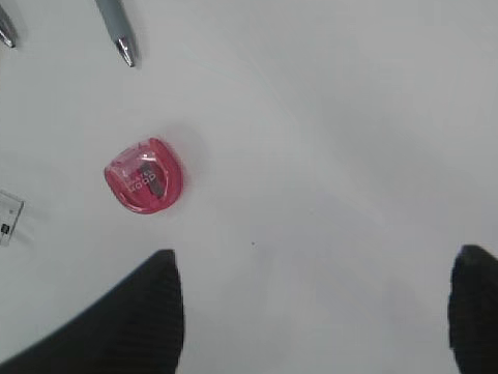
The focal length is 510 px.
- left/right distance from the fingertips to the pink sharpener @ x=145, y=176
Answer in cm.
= 9.3 left
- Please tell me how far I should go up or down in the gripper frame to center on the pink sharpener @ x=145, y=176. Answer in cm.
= 5.8 down
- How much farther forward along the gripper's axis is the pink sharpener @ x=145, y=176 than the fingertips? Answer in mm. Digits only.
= 163
